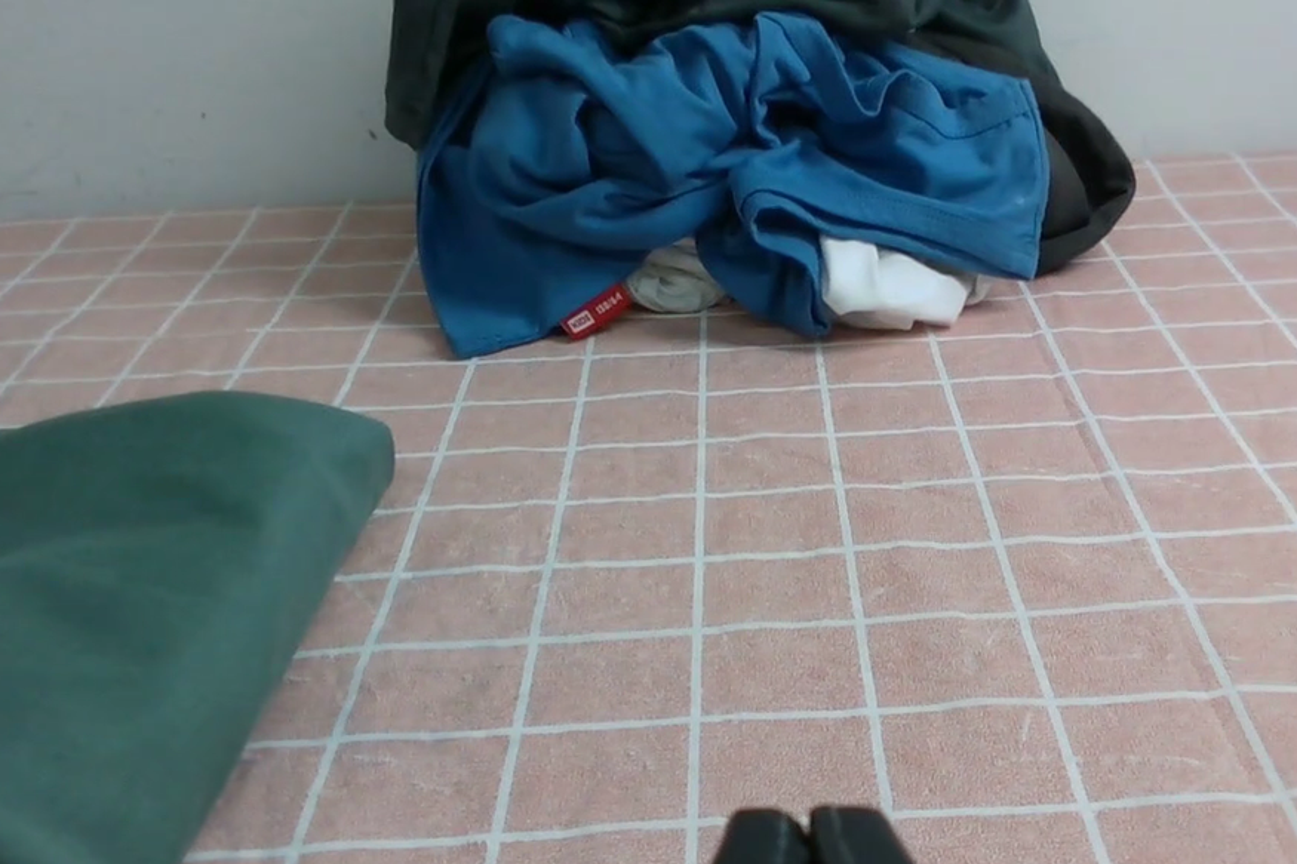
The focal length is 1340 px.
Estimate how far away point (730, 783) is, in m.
0.352
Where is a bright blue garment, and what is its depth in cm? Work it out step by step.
Pixel: (735, 150)
Opposite edges: (420, 190), (1045, 153)
Apparent size = sqrt((1045 - 420)**2 + (190 - 153)**2) = 626 px
Real size ~ 26.7 cm
Distance from the camera = focal length * real size / apparent size = 1340 * 26.7 / 626 = 57.2 cm
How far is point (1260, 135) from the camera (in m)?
0.742
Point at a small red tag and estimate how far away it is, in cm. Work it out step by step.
Pixel: (596, 313)
Opposite edges: (565, 334), (628, 293)
Apparent size = sqrt((628 - 565)**2 + (334 - 293)**2) = 75 px
Real size ~ 3.3 cm
Distance from the camera = focal length * real size / apparent size = 1340 * 3.3 / 75 = 59.0 cm
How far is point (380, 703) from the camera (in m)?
0.385
